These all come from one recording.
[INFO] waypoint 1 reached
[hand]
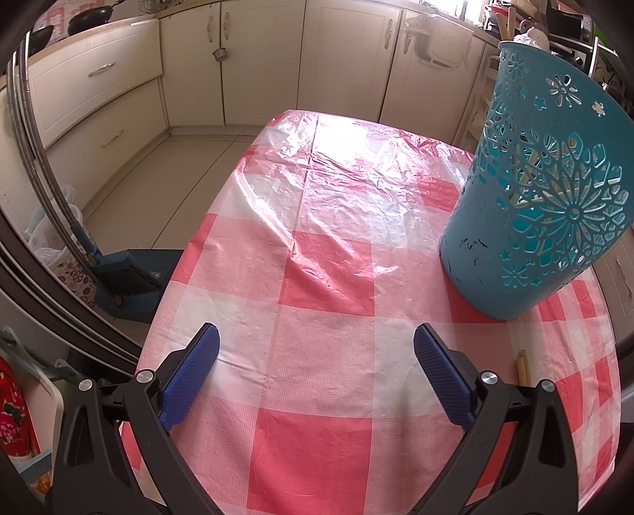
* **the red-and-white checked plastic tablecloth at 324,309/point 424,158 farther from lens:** point 424,158
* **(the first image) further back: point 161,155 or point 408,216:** point 161,155
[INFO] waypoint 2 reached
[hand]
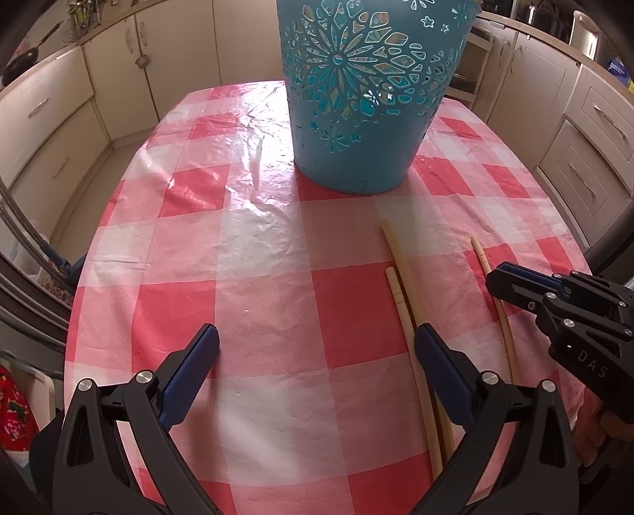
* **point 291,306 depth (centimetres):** 12.7
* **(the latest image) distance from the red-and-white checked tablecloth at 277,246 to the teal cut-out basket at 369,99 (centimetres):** 10.1
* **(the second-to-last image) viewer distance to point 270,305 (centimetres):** 12.9
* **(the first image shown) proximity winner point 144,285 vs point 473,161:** point 473,161
